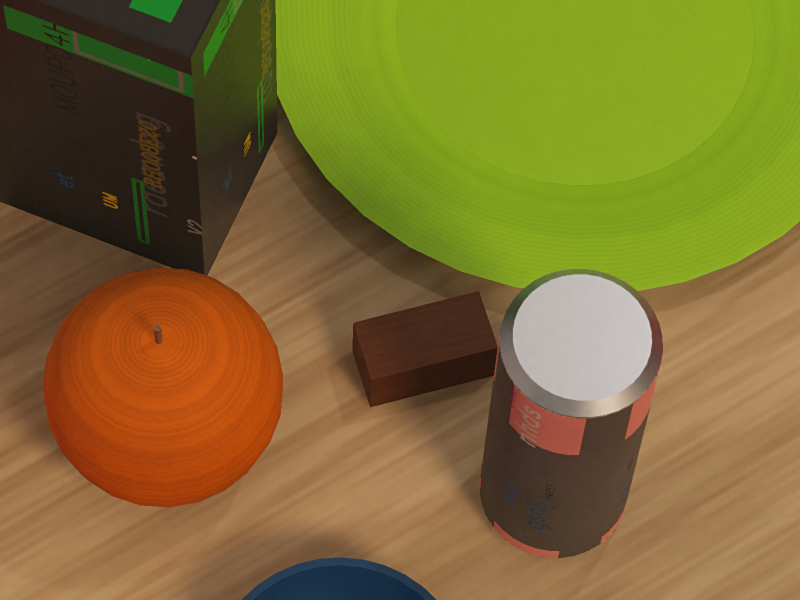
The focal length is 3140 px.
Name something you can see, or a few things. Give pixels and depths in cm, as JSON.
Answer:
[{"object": "can", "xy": [568, 411], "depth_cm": 100.3}]

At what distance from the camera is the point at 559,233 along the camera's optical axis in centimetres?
116.5

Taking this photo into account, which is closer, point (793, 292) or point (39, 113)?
point (39, 113)

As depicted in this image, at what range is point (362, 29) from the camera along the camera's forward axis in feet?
3.951

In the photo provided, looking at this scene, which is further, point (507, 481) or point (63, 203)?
point (63, 203)

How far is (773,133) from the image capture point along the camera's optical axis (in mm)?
1187

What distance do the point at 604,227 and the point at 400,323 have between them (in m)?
0.091

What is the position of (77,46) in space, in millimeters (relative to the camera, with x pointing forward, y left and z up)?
(1041, 107, 84)

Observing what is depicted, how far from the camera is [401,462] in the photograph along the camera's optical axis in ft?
3.727

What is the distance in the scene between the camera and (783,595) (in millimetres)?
1118

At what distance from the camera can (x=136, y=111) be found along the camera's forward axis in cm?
106.5

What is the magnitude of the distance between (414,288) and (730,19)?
0.168 meters

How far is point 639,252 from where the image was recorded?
116.1cm

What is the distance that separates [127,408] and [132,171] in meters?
0.093

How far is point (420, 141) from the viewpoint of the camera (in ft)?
3.886

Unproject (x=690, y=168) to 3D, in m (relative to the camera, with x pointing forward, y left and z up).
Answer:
(1.185, -0.110, 0.050)

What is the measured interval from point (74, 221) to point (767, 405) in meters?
0.265
